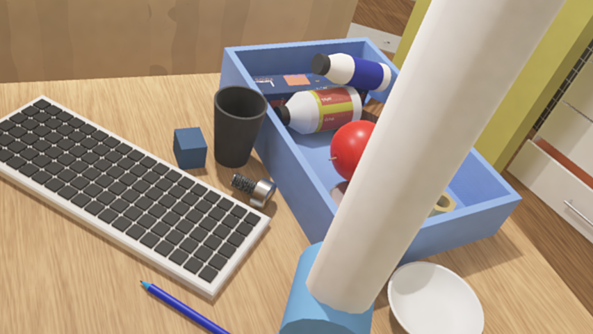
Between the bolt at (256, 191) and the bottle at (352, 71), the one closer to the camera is the bolt.
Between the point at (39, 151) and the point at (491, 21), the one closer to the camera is the point at (491, 21).
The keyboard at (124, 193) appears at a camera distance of 0.607 m.
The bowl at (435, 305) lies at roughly 0.607 m from the camera.
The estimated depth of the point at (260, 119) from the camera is 0.646 m.
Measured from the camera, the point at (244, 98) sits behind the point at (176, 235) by 0.105 m.
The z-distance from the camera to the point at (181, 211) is 0.606 m.
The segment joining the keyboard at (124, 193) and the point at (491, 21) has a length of 0.493 m.
